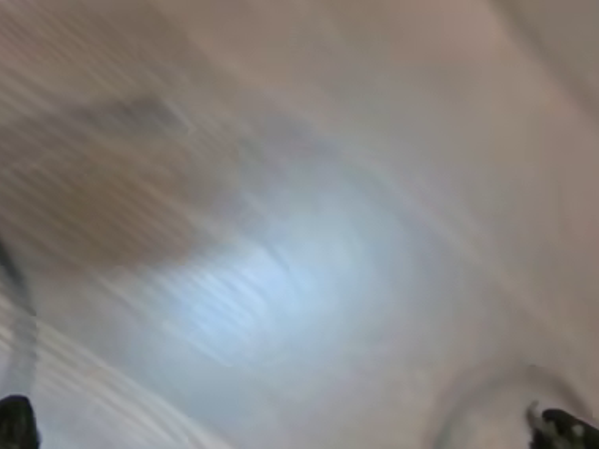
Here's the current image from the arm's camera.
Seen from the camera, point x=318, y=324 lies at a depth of 36.5 centimetres.
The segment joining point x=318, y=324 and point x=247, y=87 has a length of 17.1 centimetres.
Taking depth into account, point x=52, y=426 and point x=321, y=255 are 20.9 centimetres apart.
